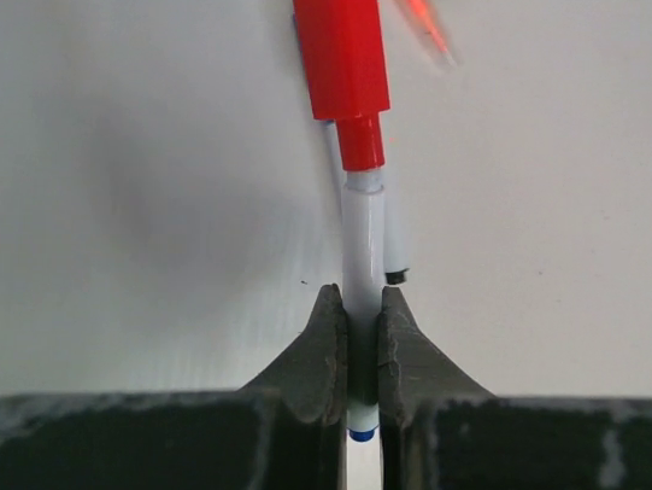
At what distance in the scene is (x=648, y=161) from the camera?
0.26 m

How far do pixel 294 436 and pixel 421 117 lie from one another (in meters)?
0.16

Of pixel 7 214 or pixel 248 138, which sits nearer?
pixel 7 214

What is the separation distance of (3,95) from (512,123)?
0.17 m

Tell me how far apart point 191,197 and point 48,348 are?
0.175ft

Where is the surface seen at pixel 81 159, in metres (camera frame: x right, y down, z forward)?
(-0.063, -0.022, 0.140)

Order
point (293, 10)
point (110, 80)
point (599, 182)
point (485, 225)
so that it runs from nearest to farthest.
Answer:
point (110, 80) < point (293, 10) < point (485, 225) < point (599, 182)

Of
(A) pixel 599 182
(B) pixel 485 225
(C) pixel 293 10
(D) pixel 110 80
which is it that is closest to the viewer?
(D) pixel 110 80

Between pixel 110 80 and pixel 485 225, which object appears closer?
pixel 110 80

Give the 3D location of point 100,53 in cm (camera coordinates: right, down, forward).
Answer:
(-5.9, -5.0, 14.0)

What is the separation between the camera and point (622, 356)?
0.26 m

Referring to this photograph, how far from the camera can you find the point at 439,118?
0.19 meters

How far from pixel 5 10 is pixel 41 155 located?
0.114 feet

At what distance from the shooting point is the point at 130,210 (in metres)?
0.15

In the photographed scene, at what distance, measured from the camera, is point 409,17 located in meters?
0.18

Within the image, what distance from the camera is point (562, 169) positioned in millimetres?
225

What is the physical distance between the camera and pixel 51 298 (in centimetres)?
13.9

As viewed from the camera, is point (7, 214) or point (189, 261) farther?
point (189, 261)

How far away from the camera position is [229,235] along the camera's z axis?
159mm

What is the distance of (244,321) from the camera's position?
6.42 inches

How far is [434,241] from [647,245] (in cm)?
14.6

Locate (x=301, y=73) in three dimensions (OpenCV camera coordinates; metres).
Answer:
(-0.007, -0.055, 0.165)

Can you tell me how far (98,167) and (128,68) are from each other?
0.03 meters
